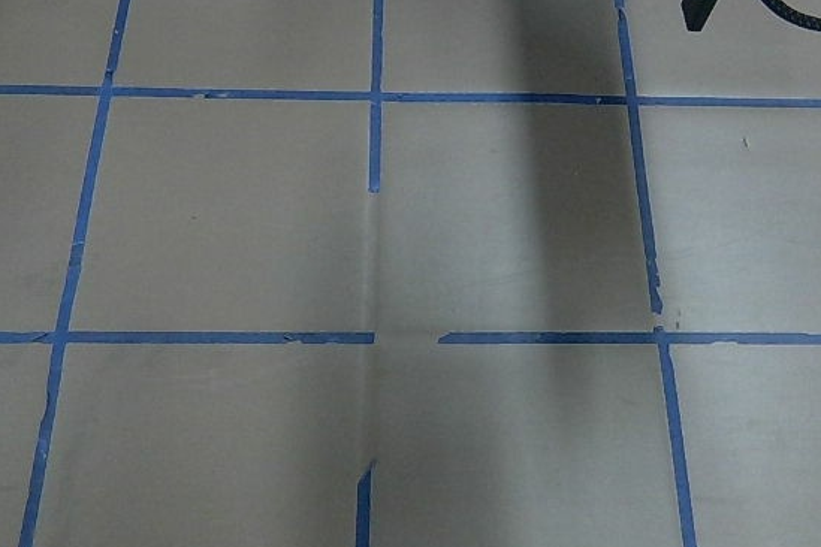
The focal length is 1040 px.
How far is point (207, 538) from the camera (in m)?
0.768
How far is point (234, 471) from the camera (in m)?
0.793
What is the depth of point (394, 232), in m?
0.900
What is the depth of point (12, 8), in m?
0.998
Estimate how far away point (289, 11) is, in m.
1.013
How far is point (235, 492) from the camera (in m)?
0.787
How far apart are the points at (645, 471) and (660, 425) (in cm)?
4.0
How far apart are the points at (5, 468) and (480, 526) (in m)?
0.362
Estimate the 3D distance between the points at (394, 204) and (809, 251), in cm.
36.5
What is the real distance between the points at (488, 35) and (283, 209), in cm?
26.6
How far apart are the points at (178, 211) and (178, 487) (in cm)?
23.9
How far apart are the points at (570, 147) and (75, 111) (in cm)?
45.2
